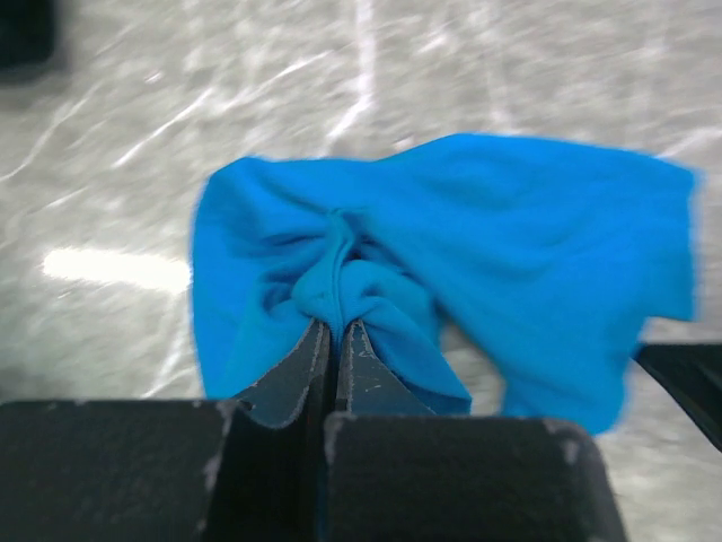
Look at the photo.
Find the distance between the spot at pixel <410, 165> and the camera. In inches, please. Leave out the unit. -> 12.5
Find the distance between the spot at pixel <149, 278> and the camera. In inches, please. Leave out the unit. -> 10.9
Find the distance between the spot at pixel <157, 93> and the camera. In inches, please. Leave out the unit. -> 11.5
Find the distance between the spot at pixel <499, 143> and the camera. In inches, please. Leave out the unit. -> 13.1
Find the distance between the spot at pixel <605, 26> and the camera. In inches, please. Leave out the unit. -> 15.4
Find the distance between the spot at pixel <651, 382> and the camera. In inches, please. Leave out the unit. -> 14.0
